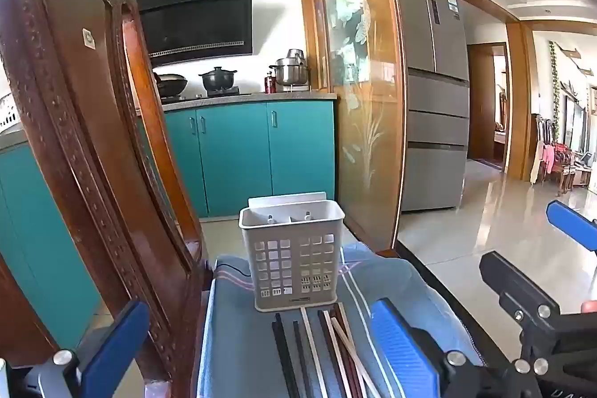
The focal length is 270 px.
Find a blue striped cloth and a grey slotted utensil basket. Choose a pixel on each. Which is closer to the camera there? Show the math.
Blue striped cloth: at (244, 387), depth ~ 29.2 cm
Grey slotted utensil basket: at (293, 254), depth ~ 38.1 cm
Compare the depths: 29.2 < 38.1
Closer: blue striped cloth
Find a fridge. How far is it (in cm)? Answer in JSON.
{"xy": [434, 94], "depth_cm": 134.9}
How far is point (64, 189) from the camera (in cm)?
15.6
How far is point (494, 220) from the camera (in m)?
1.531
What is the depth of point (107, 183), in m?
0.202
